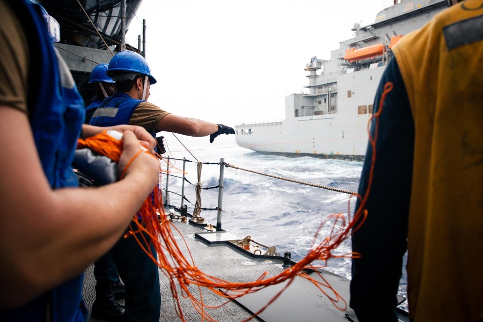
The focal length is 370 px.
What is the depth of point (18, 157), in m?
1.067
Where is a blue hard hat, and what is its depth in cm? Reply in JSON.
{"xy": [129, 65], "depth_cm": 248.8}
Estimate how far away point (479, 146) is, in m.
1.306
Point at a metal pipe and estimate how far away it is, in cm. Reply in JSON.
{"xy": [220, 193], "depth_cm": 449.8}
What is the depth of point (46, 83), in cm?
115.4
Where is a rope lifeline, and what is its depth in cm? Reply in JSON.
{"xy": [292, 180], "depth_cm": 372.5}
